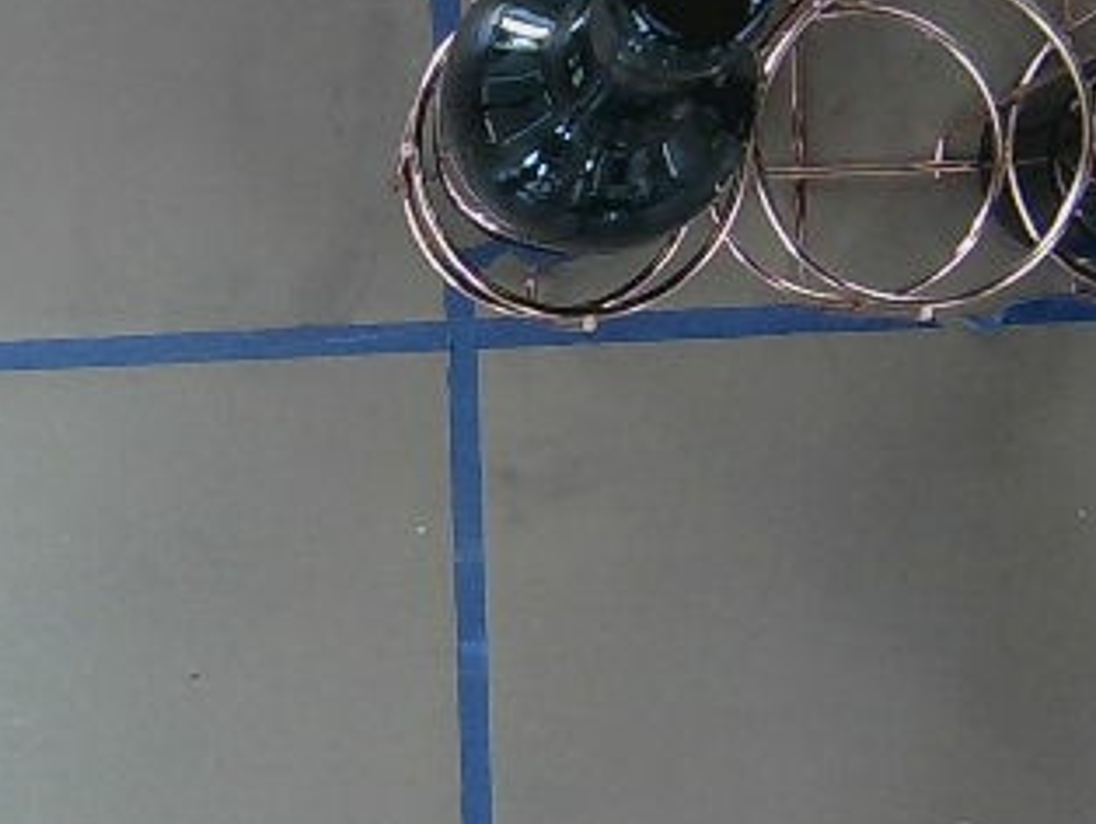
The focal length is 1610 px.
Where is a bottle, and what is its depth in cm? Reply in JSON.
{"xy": [647, 36], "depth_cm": 27.1}
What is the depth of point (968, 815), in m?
0.530
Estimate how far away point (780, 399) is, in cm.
52.4
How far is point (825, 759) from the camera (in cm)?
53.0
